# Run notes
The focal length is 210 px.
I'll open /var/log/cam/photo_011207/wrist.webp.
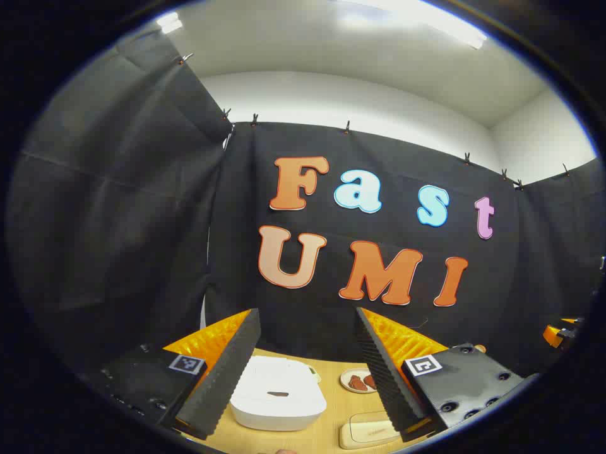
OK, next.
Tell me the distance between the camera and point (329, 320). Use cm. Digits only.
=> 85.9
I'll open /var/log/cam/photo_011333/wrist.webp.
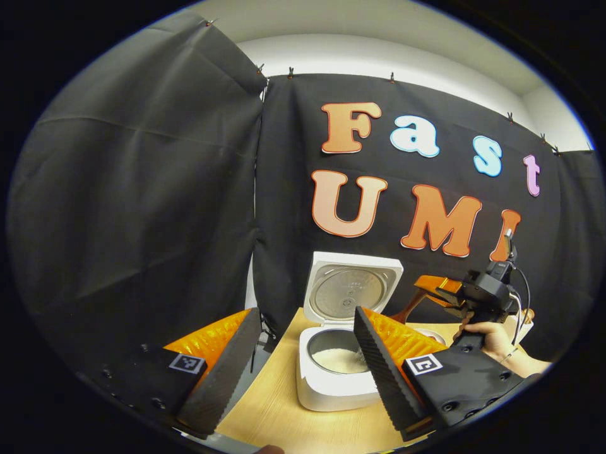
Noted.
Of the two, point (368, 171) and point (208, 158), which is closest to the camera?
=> point (208, 158)
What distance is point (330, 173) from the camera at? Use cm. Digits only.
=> 86.4
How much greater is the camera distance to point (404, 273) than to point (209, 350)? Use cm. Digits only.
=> 72.7
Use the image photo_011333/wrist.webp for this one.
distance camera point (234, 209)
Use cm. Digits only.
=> 82.3
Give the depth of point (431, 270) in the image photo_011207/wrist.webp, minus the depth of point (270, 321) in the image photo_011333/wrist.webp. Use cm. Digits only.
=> -27.4
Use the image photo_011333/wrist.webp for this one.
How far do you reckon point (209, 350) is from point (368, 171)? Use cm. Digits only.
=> 87.6
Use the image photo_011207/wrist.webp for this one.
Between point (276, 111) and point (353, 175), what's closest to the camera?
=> point (353, 175)
